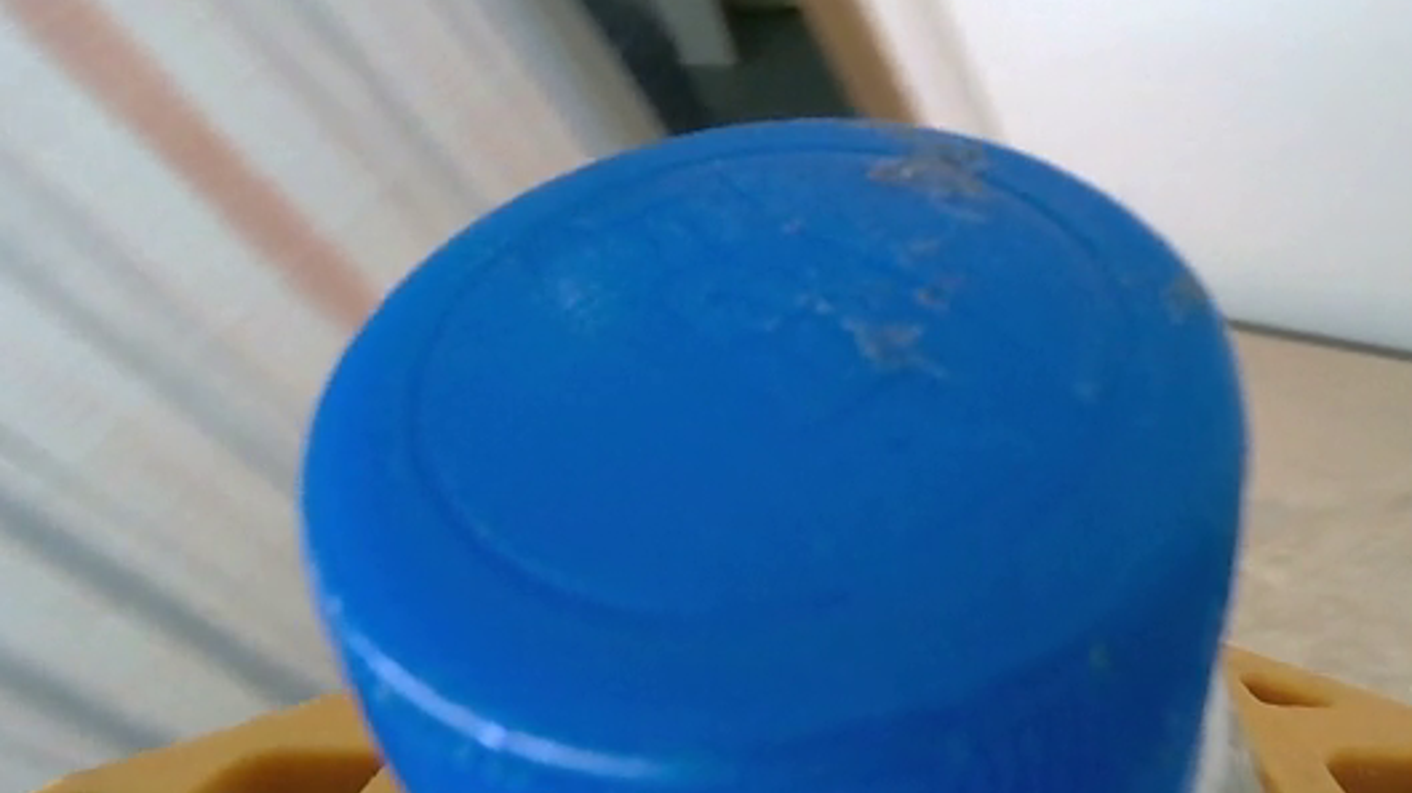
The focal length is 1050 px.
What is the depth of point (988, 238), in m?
0.06
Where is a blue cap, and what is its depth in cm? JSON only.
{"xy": [775, 492], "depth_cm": 5.1}
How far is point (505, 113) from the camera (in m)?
0.80
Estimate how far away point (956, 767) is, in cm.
4.4
